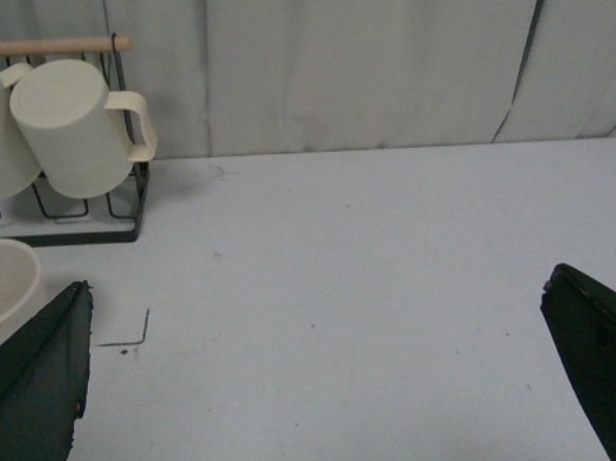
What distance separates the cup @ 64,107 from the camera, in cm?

42.2 centimetres

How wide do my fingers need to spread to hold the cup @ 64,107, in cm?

9.3 centimetres

